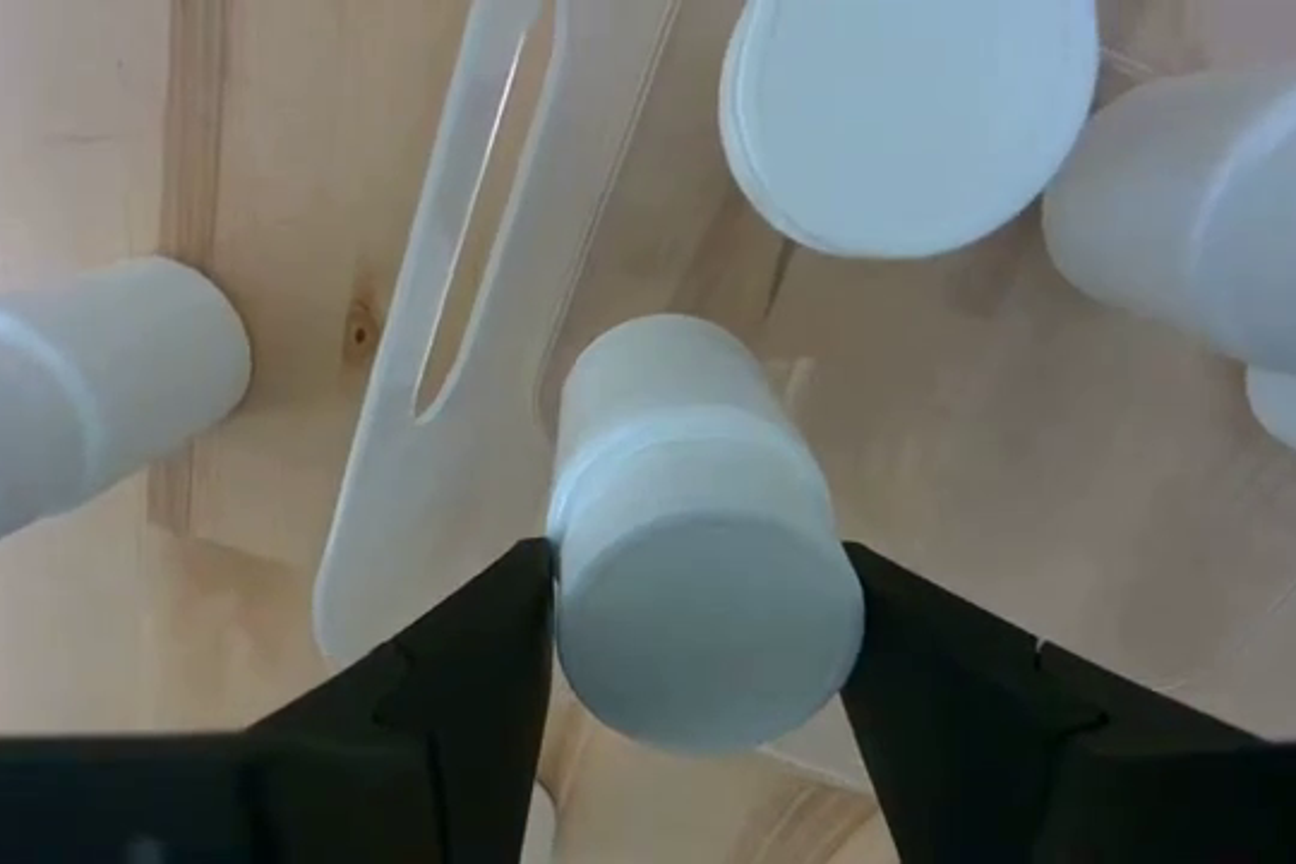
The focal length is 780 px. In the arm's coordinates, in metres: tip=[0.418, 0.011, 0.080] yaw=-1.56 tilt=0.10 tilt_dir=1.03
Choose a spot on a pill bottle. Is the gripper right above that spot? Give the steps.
Pill bottle: at (692, 570)
Where the gripper would land: (693, 576)
Offset right in the picture ≈ 0.000 m
Offset up in the picture ≈ 0.011 m
Picture right, in the arm's axes = (cos(yaw), sin(yaw)) = (cos(-1.56), sin(-1.56)) = (0.011, -1.000)
Picture up, in the arm's axes = (-sin(yaw), cos(yaw)) = (1.000, 0.011)
Move = offset right * picture right + offset up * picture up = 0.000 * (0.011, -1.000) + 0.011 * (1.000, 0.011) = (0.011, 0.000) m
Goal = tip + move = (0.418, 0.011) + (0.011, 0.000) = (0.429, 0.011) m
Length of the move = sqrt(0.011^2 + 0.000^2) = 0.011 m
Lined up (within 0.02 m)? 0.011 < 0.02, so yes
